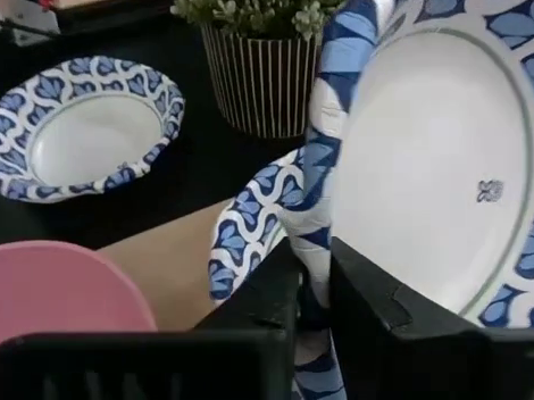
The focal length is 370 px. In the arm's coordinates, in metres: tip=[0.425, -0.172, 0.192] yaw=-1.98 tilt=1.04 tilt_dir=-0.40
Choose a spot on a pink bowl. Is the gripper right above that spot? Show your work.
Pink bowl: at (28, 286)
Going straight down, the gripper lands at: (316, 259)
Gap right in the image ≈ -0.145 m
Gap up in the image ≈ 0.030 m, ignoring height (the point only appears below the landing spot because of the viewpoint)
Image right, in the arm's axes = (cos(yaw), sin(yaw)) = (cos(-1.98), sin(-1.98)) = (-0.398, -0.917)
Image up, in the arm's axes = (-sin(yaw), cos(yaw)) = (0.917, -0.398)
Move = gap right · image right + gap up · image up = -0.145 · (-0.398, -0.917) + 0.030 · (0.917, -0.398) = (0.085, 0.121) m
Target = tip + move = (0.425, -0.172) + (0.085, 0.121) = (0.510, -0.051) m
Distance to move = √(0.085² + 0.121²) = 0.148 m
Lined up (within 0.02 m)? 0.148 ≥ 0.02, so no
